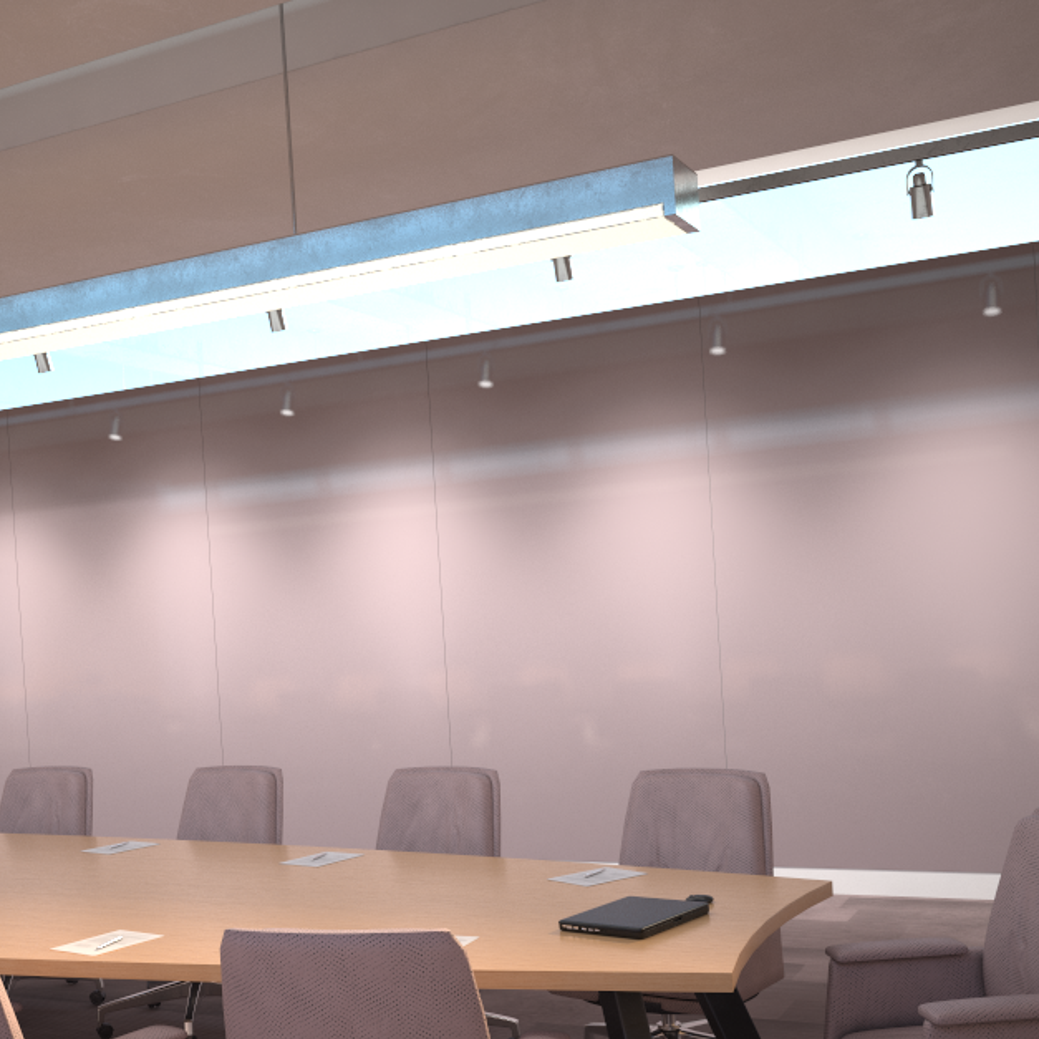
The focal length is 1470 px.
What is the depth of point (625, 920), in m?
3.509
